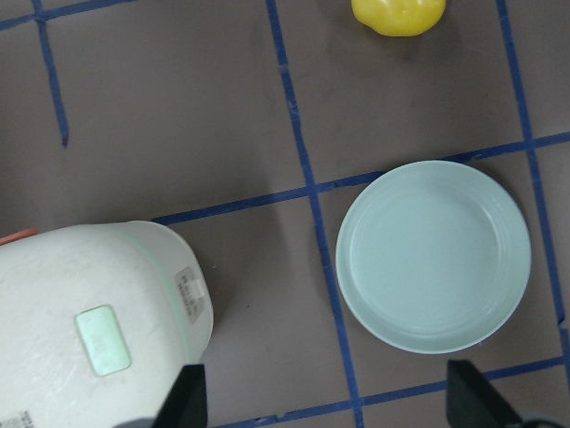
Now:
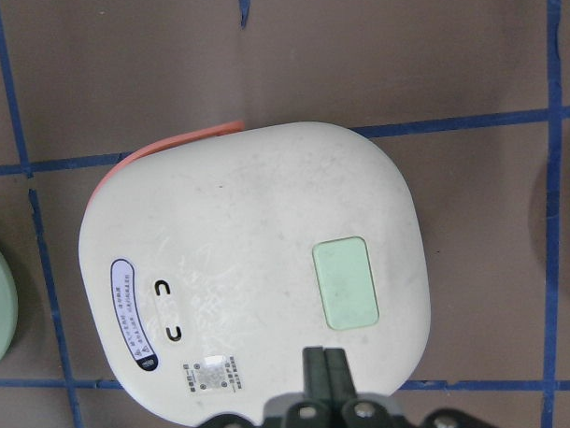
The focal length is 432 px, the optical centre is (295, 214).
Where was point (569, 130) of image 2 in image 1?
[324, 200]
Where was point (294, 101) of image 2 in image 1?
[115, 201]
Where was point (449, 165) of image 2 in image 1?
[244, 236]
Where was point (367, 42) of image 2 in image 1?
[166, 151]
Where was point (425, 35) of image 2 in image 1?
[208, 142]
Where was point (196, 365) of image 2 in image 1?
out of view
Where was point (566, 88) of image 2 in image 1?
[315, 170]
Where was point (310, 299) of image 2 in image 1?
[78, 356]
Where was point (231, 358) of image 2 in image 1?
[25, 412]
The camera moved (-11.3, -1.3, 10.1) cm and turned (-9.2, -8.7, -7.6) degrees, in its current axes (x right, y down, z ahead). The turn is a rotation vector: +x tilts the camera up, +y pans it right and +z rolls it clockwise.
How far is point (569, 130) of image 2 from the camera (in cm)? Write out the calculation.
Match in image 1: (324, 200)
Lens distortion: small
Corrected for the turn = (324, 200) rotated by (9.2, 8.7, 7.6) degrees = (399, 137)
Parallax in x = 399 - 569 = -170 px
Pixels from centre = 399 - 295 = 104 px
Depth = (focal length · move right - pixels from centre · move ahead) / parallax = (432 · (-11.3) - 104 · 10.1) / (-170) = (-4881.6 - 1050.4) / (-170) = -5932 / (-170) = 34.9 cm
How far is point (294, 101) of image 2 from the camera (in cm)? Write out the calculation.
Match in image 1: (115, 201)
Lens distortion: small
Corrected for the turn = (115, 201) rotated by (9.2, 8.7, 7.6) degrees = (193, 114)
Parallax in x = 193 - 294 = -101 px
Pixels from centre = 193 - 295 = -102 px
Depth = (focal length · move right - pixels from centre · move ahead) / parallax = (432 · (-11.3) - (-102) · 10.1) / (-101) = (-4881.6 - (-1030.2)) / (-101) = -3851.4 / (-101) = 38.1 cm
